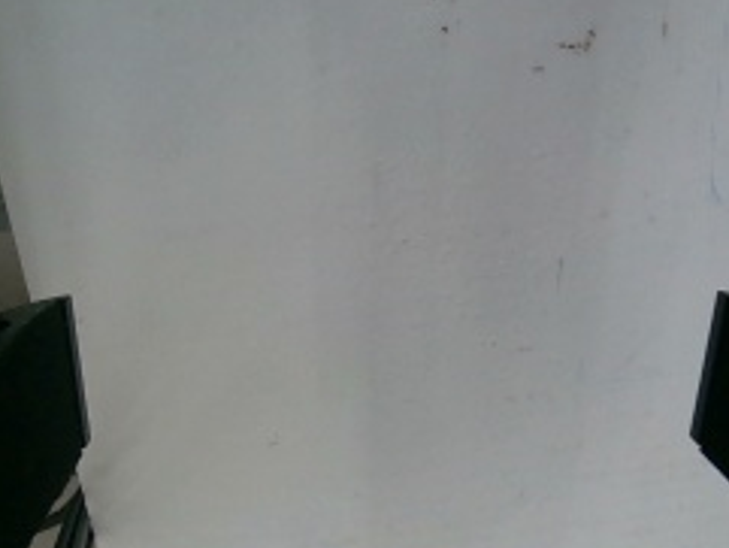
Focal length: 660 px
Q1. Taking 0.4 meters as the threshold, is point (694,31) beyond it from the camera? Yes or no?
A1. no

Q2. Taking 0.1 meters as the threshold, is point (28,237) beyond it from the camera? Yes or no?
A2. yes

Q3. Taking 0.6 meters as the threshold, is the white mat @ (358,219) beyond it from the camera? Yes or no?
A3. no

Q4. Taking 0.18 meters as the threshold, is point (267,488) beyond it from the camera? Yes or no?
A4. yes

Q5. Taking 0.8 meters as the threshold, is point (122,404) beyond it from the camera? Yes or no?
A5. no

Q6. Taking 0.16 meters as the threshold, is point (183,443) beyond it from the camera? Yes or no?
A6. yes

